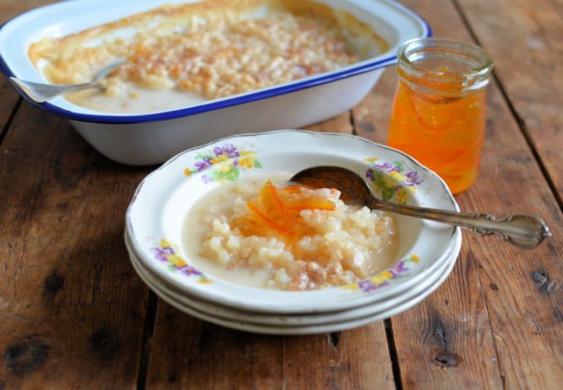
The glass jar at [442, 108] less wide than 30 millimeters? No
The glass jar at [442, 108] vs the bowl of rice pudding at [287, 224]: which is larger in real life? The bowl of rice pudding
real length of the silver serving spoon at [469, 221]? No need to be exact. 166 millimeters
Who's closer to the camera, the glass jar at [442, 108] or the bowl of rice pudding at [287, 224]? The bowl of rice pudding
